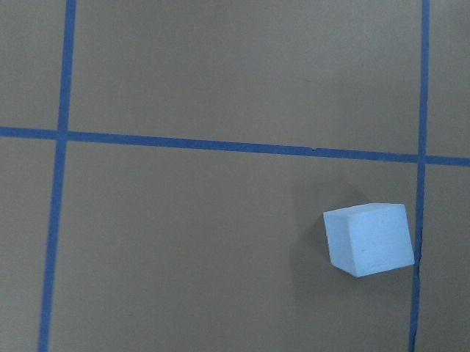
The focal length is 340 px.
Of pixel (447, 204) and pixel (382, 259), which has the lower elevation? Pixel (447, 204)
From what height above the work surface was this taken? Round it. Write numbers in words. Thirty-seven centimetres
